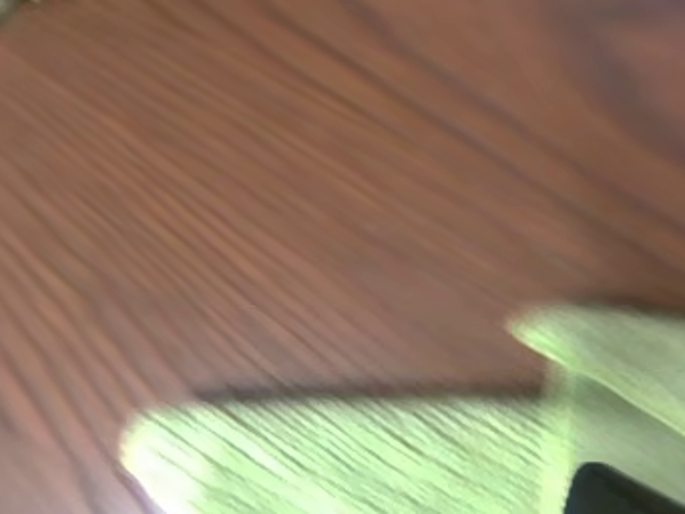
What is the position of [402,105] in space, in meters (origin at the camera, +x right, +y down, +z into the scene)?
(0.020, -0.052, 0.233)

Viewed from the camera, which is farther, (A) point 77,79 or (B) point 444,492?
(A) point 77,79

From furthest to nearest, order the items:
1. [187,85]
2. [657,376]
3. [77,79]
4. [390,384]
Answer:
[77,79], [187,85], [390,384], [657,376]

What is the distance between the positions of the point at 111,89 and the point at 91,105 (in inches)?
0.49

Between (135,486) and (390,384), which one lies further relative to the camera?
(135,486)

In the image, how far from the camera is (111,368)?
25.3 cm

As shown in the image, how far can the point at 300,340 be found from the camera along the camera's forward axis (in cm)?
22.8

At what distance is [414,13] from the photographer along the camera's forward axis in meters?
0.238

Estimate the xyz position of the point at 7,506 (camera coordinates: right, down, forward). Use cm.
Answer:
(-14.3, 10.7, 25.7)

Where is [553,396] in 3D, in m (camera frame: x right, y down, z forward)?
(0.060, 0.041, 0.197)

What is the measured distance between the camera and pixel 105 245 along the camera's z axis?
10.49 inches

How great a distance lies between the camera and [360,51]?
0.243m

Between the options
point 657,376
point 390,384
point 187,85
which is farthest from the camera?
point 187,85

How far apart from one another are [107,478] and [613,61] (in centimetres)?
22.8

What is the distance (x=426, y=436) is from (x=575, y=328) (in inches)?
2.14

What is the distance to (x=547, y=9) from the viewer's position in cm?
22.2

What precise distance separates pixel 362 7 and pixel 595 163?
0.101 metres

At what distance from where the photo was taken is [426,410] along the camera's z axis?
0.208m

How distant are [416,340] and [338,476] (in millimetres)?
51

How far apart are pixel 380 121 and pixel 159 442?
0.142 meters

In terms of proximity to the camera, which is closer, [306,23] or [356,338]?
[356,338]

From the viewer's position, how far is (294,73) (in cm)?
25.1

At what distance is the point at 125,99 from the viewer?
0.279 m
